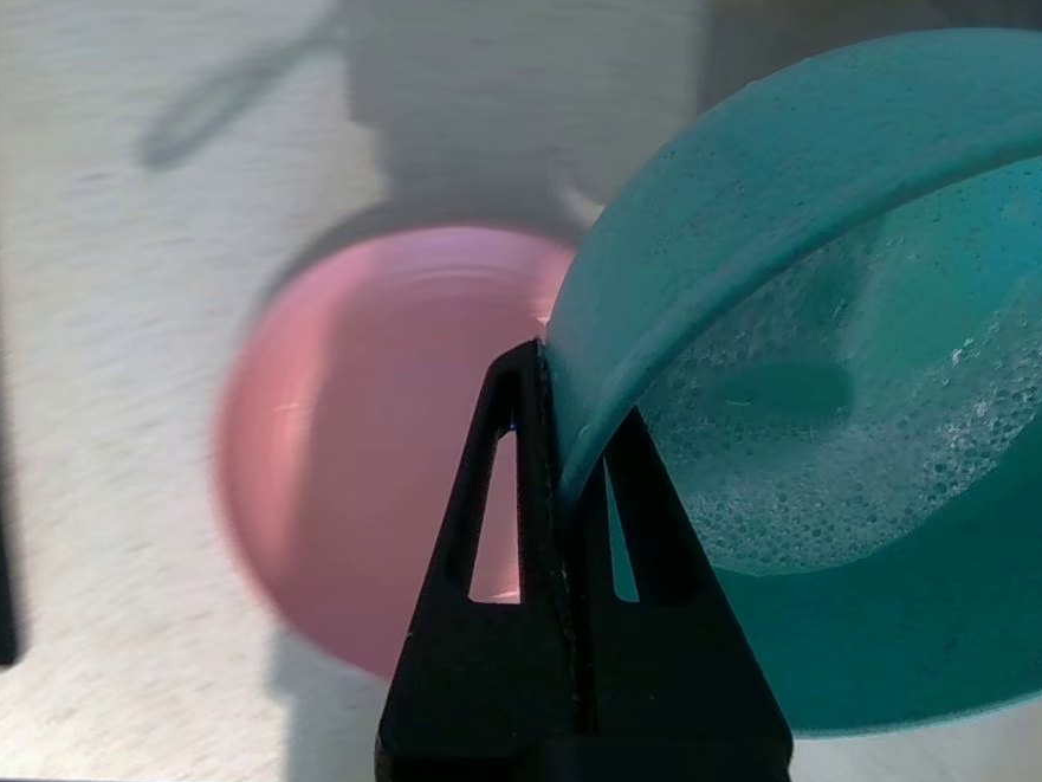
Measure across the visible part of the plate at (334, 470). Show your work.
True size: about 16.7 cm
Edge pixels: (274, 606), (442, 228)
Size in pixels = sqrt((442 - 274)^2 + (606 - 228)^2) = 414 px
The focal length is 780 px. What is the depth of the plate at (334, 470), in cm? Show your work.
Depth = focal length * true size / size in pixels = 780 * 16.7 / 414 = 31.5 cm
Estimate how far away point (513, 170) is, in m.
0.301
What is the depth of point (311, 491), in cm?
32.3
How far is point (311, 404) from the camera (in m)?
0.314
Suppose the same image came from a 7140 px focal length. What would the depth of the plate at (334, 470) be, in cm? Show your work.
Depth = focal length * true size / size in pixels = 7140 * 16.7 / 414 = 288.0 cm
